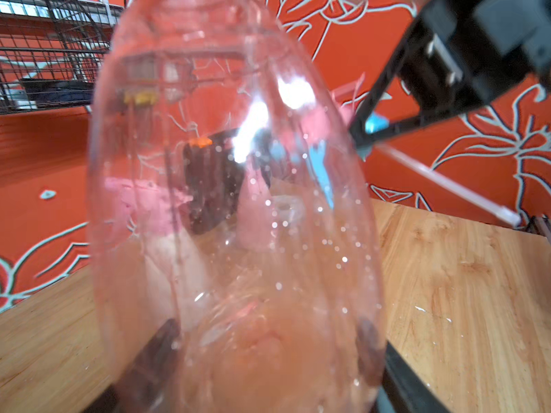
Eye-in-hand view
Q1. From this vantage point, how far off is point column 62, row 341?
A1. 306 millimetres

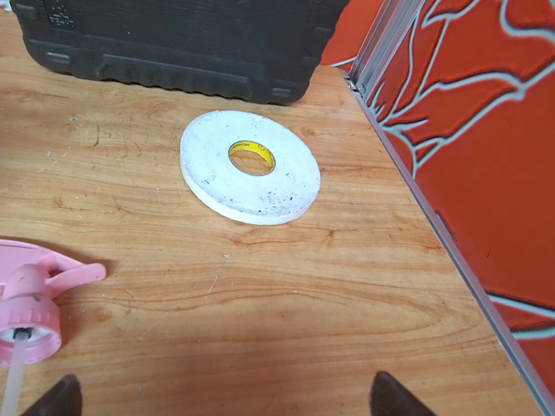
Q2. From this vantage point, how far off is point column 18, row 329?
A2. 114 millimetres

